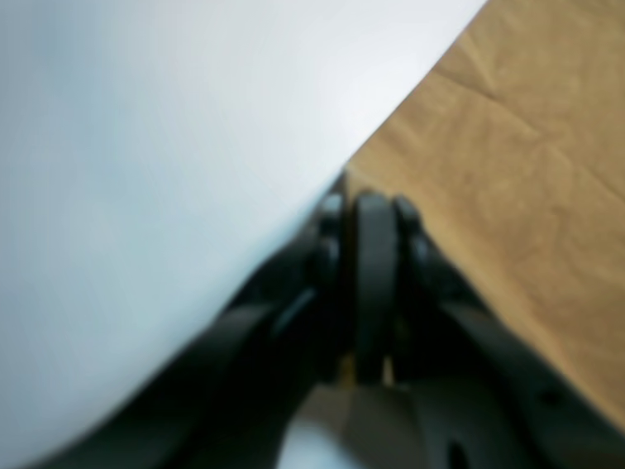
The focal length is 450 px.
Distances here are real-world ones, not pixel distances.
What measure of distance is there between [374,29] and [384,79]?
0.089ft

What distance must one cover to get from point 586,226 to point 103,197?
0.21 m

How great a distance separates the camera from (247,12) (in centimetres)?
21.4

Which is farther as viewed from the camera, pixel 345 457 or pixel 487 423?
pixel 345 457

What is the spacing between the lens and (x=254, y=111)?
202 mm

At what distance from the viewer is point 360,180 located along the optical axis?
0.20 metres

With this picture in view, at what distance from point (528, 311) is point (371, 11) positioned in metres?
0.16

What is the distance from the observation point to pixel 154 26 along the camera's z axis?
0.687ft

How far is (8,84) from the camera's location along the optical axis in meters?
0.20

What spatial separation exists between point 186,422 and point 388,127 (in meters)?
0.17

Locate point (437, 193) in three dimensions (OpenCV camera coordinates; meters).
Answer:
(0.055, -0.018, 0.194)

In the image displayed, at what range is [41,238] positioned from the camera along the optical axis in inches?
7.23

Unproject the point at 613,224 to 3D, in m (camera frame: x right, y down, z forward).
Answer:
(0.139, -0.005, 0.194)

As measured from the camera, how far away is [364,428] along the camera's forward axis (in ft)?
0.56

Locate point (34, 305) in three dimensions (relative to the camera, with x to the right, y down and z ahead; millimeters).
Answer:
(-103, 27, 178)

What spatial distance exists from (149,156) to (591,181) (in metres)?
0.20

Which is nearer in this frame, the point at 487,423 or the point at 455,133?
the point at 487,423

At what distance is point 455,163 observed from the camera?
0.20 m

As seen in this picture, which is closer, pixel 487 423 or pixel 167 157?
pixel 487 423

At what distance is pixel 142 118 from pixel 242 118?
0.04 m

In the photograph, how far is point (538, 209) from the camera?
0.642 ft
